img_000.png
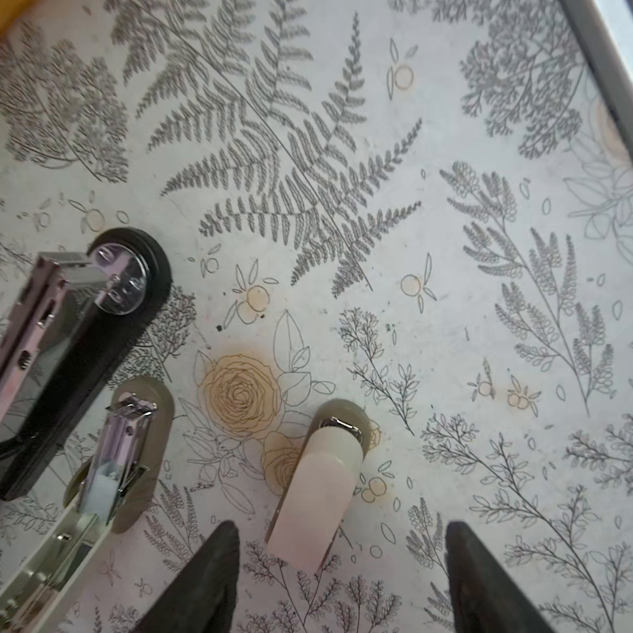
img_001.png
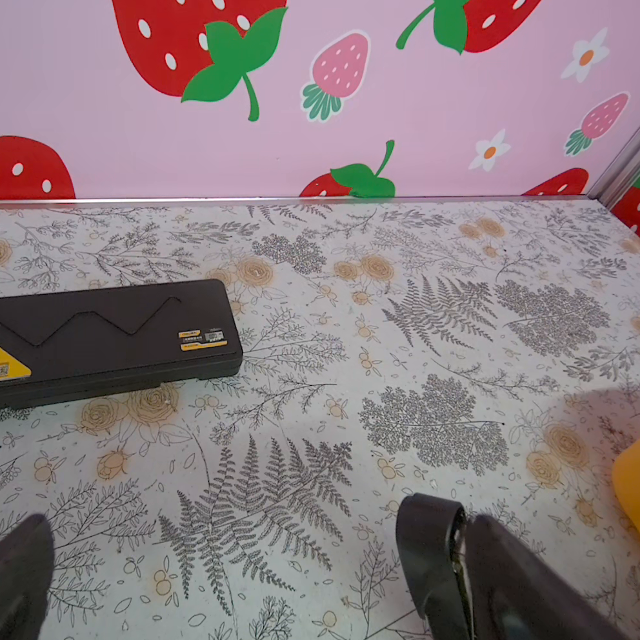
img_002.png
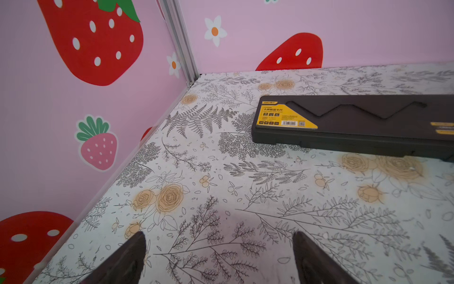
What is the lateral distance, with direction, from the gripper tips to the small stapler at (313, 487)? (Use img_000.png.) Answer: Best guess: 1.0 centimeters to the left.
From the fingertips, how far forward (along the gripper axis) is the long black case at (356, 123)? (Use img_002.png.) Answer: Something like 12.9 centimeters.
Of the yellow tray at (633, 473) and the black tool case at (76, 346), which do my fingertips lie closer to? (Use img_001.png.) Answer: The black tool case.
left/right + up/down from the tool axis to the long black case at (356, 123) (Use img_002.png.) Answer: Slide 17.4 centimeters to the right and 2.5 centimeters up.
